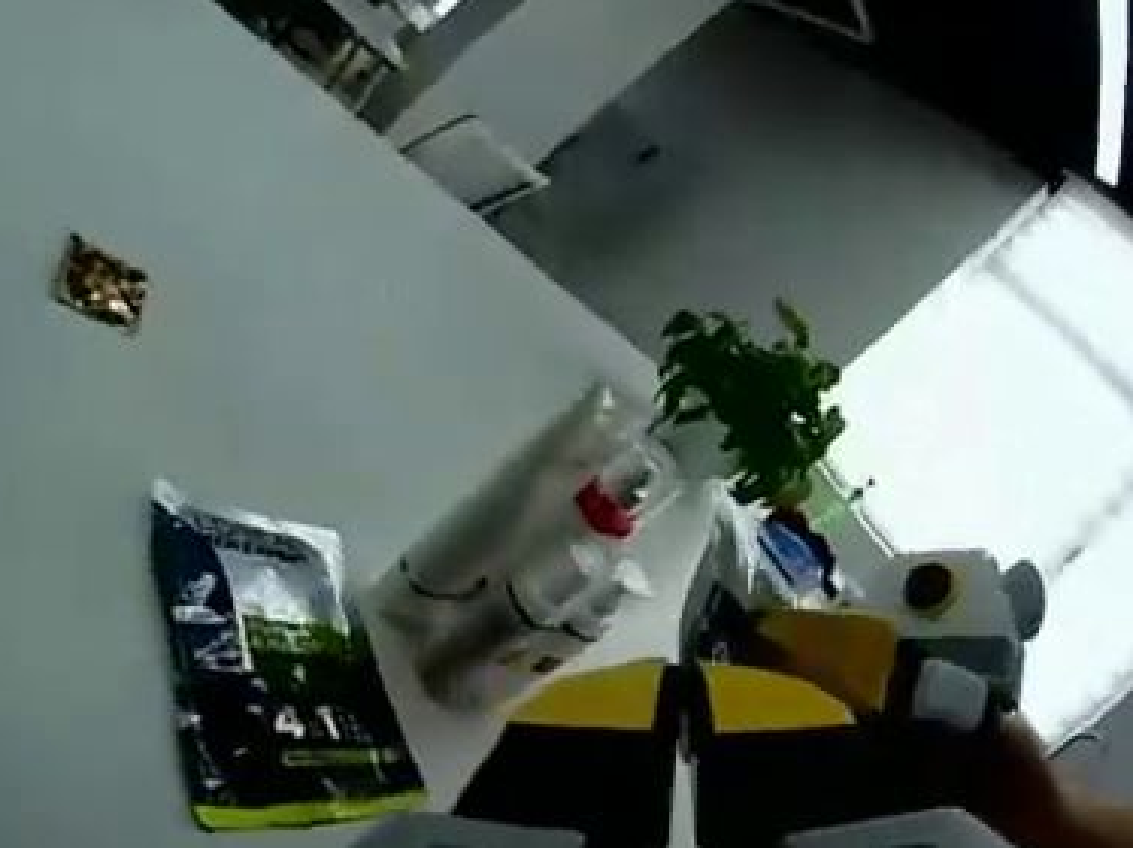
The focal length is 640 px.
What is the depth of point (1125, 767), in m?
1.487
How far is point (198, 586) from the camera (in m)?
0.213
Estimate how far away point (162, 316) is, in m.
0.301
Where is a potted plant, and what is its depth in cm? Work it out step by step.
Position in the image: (749, 419)
Edges: (739, 321), (762, 501)
Apparent size = √((762 − 739)² + (501 − 321)²) = 181 px
Physical size ≈ 32.2 cm
Depth = focal length × physical size / apparent size = 640 × 32.2 / 181 = 113.9 cm
